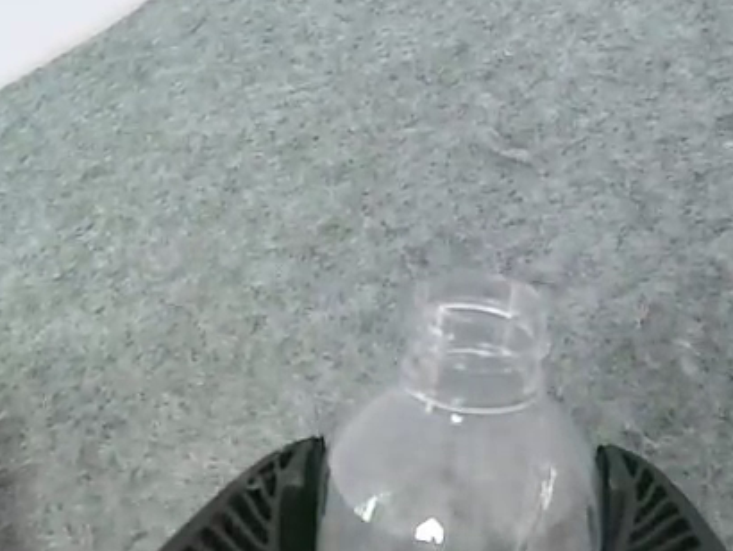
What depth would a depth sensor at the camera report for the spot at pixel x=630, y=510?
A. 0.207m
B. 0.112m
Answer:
B.
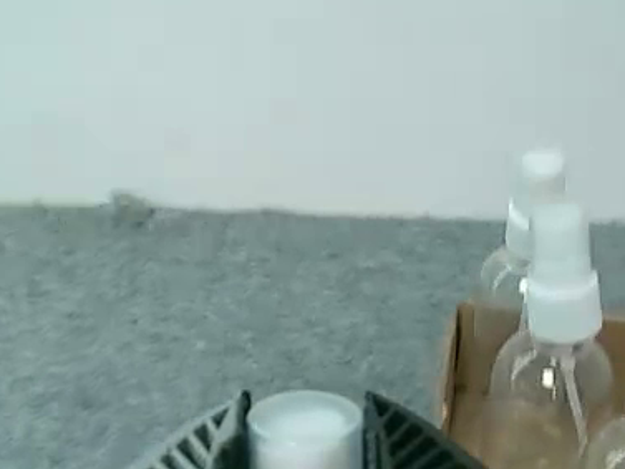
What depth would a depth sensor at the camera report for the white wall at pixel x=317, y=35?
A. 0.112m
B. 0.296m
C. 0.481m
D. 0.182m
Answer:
C.
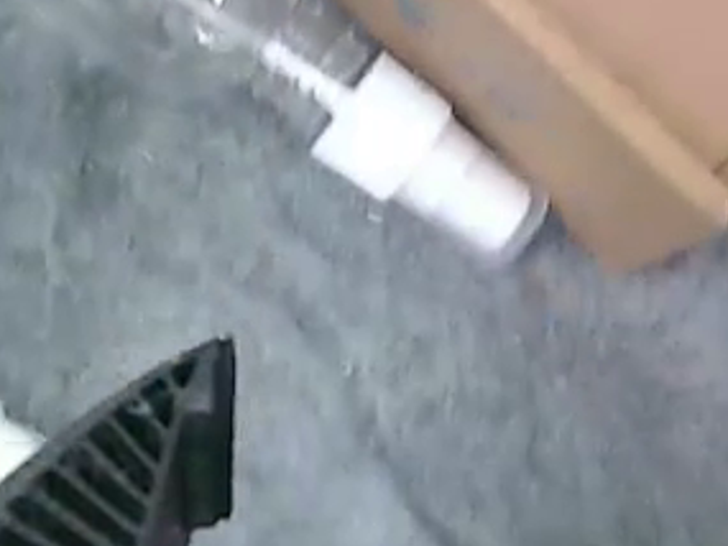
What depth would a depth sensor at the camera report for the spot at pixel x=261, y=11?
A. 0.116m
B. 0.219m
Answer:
B.
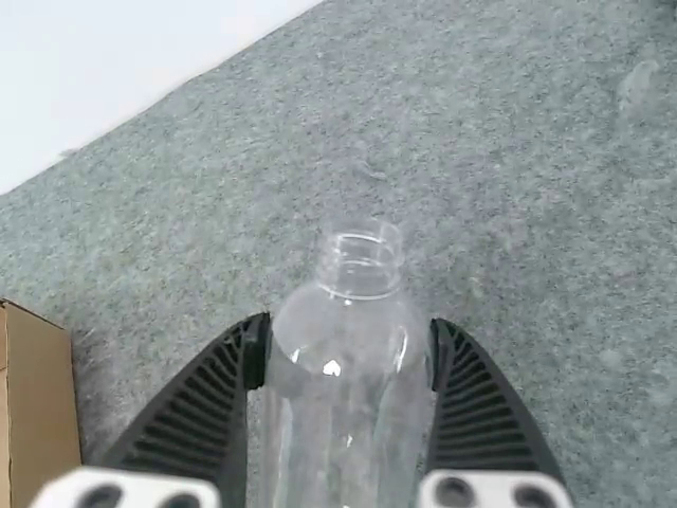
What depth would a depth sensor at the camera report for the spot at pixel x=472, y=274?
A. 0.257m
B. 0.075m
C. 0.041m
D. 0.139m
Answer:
A.
